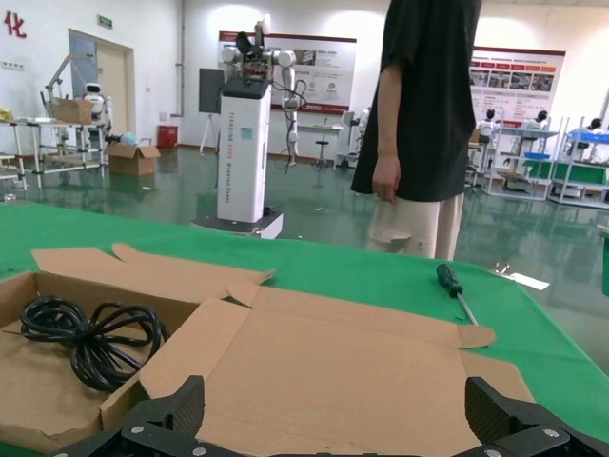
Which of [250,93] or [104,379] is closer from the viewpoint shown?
[104,379]

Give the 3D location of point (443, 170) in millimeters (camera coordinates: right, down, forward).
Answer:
(365, -159, 989)

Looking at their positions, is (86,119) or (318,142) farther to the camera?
(318,142)

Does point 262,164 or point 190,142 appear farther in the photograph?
point 190,142

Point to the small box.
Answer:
[67,362]

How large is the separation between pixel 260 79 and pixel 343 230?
161.5cm

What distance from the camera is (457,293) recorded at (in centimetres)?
61.7

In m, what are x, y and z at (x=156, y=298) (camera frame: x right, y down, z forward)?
(-0.180, 0.081, 0.446)

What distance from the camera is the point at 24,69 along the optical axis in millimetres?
4759

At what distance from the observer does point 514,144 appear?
19.702 feet

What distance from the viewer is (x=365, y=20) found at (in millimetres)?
6156

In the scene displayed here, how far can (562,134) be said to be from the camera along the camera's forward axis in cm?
573.8

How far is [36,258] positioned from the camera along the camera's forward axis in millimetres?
495

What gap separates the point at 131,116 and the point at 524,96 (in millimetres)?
6537

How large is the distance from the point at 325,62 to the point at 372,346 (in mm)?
6718

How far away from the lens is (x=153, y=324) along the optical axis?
1.182 ft

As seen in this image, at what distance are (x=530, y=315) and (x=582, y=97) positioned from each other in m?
7.02

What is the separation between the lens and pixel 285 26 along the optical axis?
20.888ft
